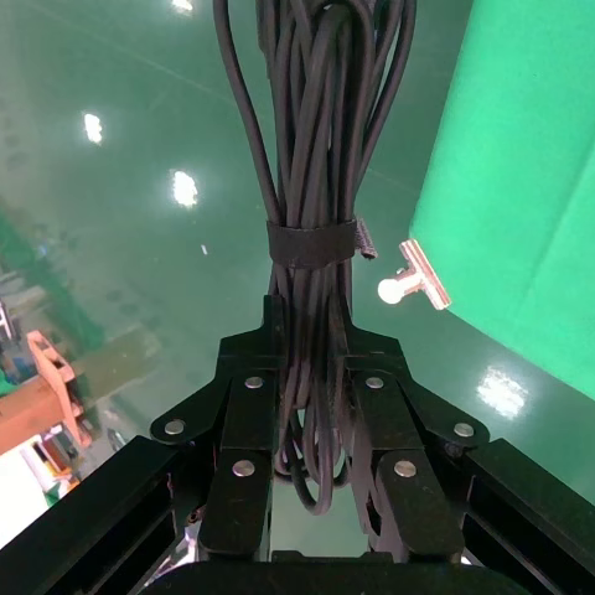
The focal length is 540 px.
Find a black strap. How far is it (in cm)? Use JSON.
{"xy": [303, 248], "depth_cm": 14.1}
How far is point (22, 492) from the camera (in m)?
5.049
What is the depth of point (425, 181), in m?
0.477
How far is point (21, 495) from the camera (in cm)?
503.7
